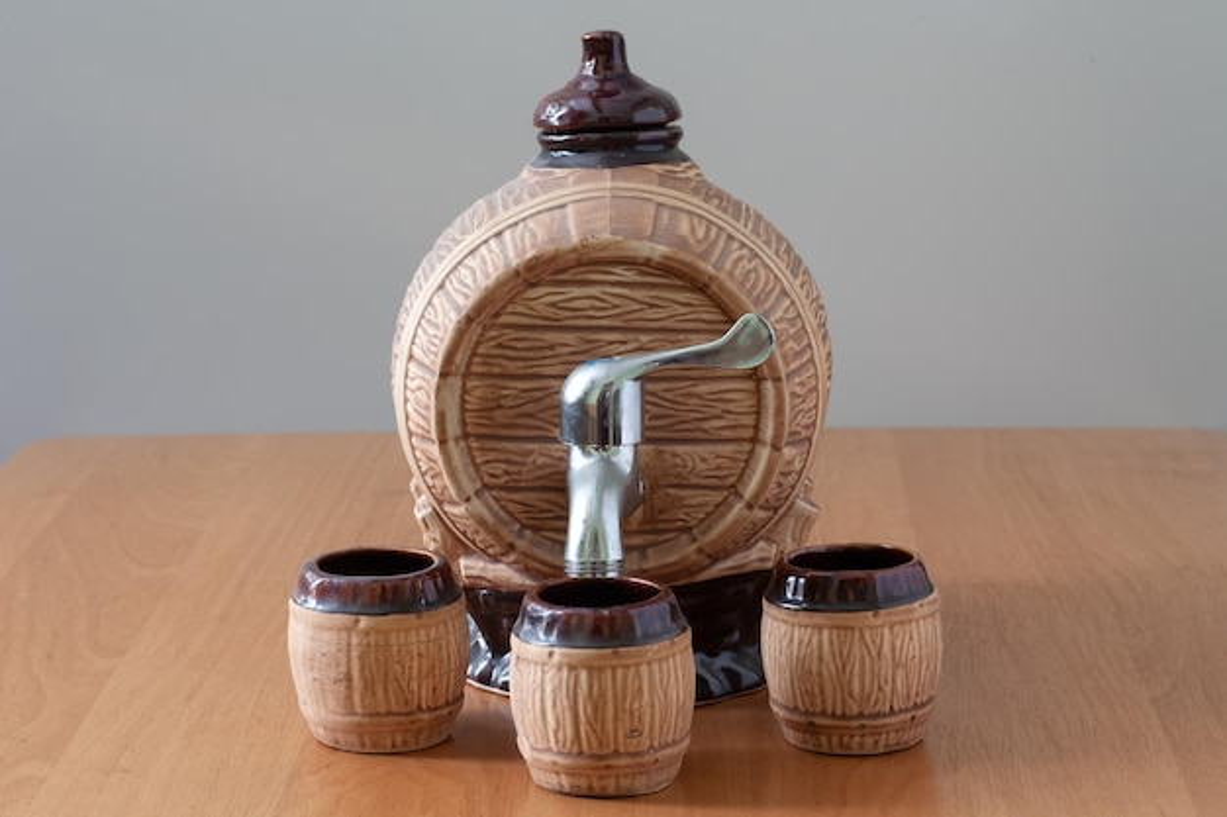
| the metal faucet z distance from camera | 120 centimetres |
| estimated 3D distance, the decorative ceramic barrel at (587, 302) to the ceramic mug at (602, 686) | 17 centimetres |
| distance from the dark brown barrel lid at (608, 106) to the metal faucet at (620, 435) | 13 centimetres |
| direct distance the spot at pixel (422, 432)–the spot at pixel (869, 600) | 19 centimetres |
